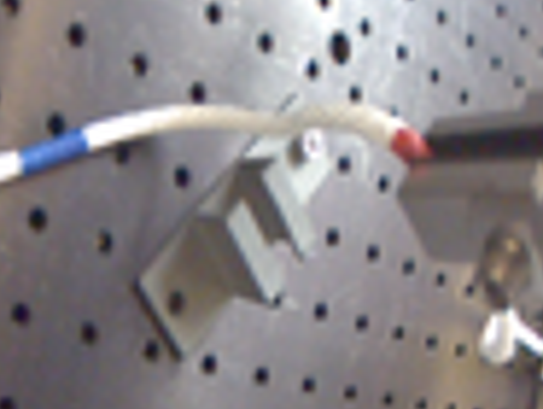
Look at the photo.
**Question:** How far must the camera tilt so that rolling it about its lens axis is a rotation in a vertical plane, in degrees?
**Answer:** 57

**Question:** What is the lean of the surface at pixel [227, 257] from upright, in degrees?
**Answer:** 1

